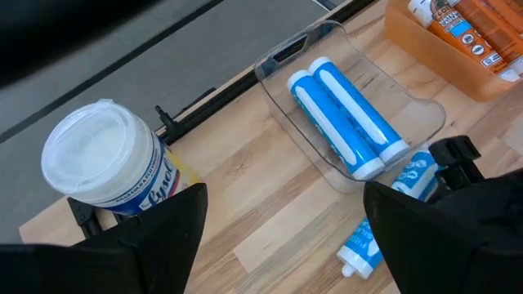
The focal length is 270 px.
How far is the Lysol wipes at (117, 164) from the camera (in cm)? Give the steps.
Actual size ≈ 10.0 cm
Edges: (80, 201), (151, 131)
Size in the image = √((151 - 80)² + (201 - 131)²) = 100 px
Distance from the camera = focal length · actual size / size in the image = 270 · 10.0 / 100 = 27.0 cm
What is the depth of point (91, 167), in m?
0.26
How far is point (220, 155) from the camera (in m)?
0.48
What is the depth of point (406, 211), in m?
0.08
